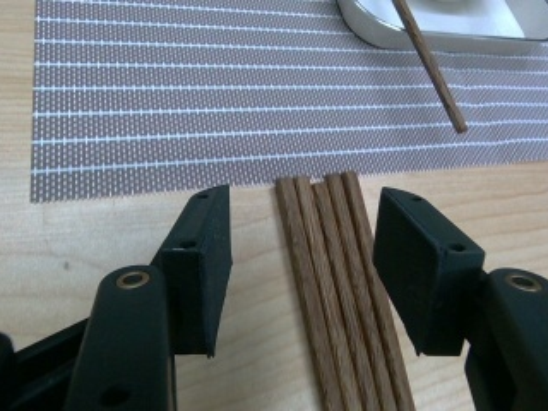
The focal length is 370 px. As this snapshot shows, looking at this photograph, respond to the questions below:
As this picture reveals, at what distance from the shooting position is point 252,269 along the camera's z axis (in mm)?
141

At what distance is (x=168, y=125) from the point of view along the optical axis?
15.6cm

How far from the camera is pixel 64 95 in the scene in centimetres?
15.0

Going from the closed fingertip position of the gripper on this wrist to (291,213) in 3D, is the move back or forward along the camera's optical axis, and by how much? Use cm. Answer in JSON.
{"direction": "forward", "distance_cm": 3.4}

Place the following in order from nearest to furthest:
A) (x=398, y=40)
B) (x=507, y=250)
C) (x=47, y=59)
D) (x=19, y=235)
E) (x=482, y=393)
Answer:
(x=482, y=393) → (x=19, y=235) → (x=47, y=59) → (x=507, y=250) → (x=398, y=40)

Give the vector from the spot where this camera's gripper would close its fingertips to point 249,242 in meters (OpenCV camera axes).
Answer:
(-0.018, 0.007, 0.031)

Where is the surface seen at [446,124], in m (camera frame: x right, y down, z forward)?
(0.092, -0.044, 0.199)

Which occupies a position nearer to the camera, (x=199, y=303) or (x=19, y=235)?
(x=199, y=303)

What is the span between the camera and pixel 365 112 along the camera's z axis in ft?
0.617

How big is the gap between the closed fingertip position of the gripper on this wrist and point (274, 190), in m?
0.046

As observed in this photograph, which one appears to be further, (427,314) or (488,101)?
(488,101)

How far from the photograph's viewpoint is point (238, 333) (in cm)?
13.0

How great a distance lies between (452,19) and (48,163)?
245mm

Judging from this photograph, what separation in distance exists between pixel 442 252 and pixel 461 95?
17.3cm

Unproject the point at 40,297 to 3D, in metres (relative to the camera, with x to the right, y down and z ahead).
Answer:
(-0.076, 0.030, 0.119)

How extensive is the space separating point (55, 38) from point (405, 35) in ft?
0.554

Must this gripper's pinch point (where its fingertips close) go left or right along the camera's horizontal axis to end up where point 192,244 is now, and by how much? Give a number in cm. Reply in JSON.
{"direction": "left", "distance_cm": 2.5}

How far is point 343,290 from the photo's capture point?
141 millimetres

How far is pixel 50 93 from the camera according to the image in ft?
0.488

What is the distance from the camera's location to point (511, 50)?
0.229 meters

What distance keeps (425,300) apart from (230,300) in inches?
2.95

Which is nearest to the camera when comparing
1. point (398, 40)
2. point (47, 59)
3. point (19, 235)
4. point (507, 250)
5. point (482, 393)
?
point (482, 393)

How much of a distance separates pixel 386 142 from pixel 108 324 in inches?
6.15

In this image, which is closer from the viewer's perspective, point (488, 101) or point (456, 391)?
point (456, 391)

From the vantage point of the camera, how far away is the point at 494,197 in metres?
0.187

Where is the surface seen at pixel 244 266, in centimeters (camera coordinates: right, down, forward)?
(-1.1, 2.3, 14.0)

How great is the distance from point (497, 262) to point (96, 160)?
18.0 cm
